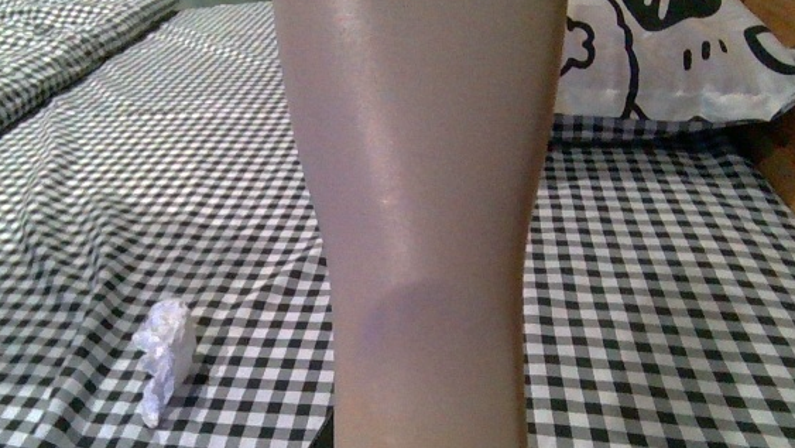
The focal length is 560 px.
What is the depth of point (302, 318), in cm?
48.0
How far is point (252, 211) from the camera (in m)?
0.638
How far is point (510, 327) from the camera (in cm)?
6.8
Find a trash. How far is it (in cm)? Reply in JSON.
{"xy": [164, 338], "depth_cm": 41.2}
